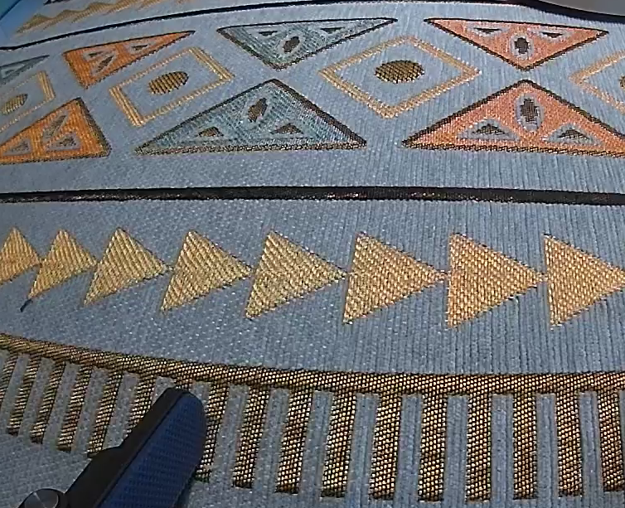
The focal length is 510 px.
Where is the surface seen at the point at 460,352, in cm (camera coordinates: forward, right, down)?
(11.8, 3.5, 2.4)

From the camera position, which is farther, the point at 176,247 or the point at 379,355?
the point at 176,247

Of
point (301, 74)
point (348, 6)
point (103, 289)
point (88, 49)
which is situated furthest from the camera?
point (88, 49)

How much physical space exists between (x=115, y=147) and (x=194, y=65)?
55 mm

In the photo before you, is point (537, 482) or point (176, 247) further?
point (176, 247)

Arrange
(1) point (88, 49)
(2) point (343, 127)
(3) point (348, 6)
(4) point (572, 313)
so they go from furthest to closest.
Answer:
(1) point (88, 49), (3) point (348, 6), (2) point (343, 127), (4) point (572, 313)

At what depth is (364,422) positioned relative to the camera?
0.11m

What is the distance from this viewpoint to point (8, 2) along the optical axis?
33.2 centimetres

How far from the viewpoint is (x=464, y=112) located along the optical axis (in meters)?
0.17

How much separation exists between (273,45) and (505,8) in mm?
110

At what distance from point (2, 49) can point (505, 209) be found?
0.33 m

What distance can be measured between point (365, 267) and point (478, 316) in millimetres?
33

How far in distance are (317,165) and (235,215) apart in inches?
1.23

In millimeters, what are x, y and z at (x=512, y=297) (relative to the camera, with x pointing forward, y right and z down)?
(124, 51, 12)

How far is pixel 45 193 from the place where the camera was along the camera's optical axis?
0.591 feet

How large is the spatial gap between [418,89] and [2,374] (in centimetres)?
17.4

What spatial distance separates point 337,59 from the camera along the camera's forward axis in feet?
0.65

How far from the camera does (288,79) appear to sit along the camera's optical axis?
0.19 metres

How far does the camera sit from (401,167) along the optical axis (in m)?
0.16

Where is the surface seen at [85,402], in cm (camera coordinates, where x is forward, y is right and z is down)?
(12.6, -6.4, 4.0)

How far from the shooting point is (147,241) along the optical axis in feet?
0.51

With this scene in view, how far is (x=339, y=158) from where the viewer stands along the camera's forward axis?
6.43 inches

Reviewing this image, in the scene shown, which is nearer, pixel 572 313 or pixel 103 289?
pixel 572 313
